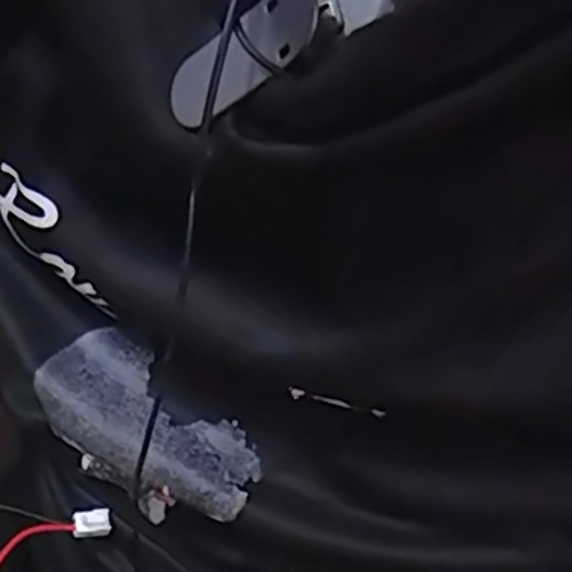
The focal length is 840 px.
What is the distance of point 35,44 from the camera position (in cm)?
24.0

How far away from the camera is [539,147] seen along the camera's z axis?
19.2 centimetres

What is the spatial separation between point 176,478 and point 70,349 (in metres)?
0.059

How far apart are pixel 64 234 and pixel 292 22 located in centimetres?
11.2

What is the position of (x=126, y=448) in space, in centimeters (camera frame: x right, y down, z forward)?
(-5.2, 5.3, 26.9)

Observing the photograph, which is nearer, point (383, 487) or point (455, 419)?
point (455, 419)

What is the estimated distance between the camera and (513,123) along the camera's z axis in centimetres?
18.8

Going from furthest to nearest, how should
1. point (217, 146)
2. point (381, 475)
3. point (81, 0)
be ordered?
point (381, 475) > point (81, 0) > point (217, 146)

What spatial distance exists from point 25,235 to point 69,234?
24 mm

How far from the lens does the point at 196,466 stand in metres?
0.267

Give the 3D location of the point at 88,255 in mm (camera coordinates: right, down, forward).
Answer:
(-60, -9, 254)

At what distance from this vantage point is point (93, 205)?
0.811 ft

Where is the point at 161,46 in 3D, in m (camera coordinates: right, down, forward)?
(-0.029, -0.056, 0.201)

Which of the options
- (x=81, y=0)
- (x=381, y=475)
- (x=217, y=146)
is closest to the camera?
(x=217, y=146)

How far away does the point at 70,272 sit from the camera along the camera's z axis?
26.0 cm

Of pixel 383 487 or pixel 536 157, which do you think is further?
pixel 383 487

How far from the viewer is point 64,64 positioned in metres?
0.233

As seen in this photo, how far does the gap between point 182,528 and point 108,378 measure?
6.2 cm

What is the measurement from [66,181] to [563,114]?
140 millimetres

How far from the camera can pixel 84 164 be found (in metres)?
0.243

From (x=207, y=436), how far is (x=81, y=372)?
0.158ft

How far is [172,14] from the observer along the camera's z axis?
0.200 meters

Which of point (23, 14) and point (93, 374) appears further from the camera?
point (93, 374)
